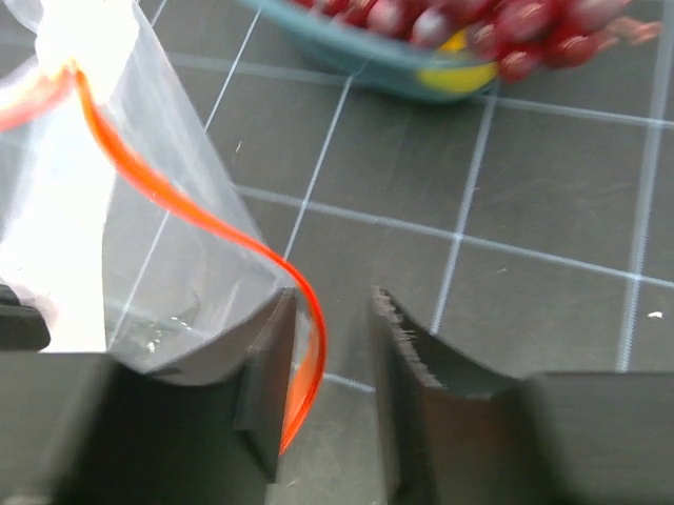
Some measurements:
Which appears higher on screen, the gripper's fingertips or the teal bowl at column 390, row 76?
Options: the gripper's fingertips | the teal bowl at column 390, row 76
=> the teal bowl at column 390, row 76
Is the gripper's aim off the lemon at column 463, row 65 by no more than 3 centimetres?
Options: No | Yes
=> No
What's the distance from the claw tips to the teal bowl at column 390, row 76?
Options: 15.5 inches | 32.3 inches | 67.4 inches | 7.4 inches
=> 7.4 inches
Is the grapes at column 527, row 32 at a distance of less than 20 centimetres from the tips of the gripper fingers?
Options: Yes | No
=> Yes
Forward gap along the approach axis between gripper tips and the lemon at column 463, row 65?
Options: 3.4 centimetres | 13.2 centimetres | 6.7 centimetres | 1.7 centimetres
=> 13.2 centimetres
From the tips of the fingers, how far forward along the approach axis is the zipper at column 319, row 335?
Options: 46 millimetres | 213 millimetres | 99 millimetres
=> 46 millimetres
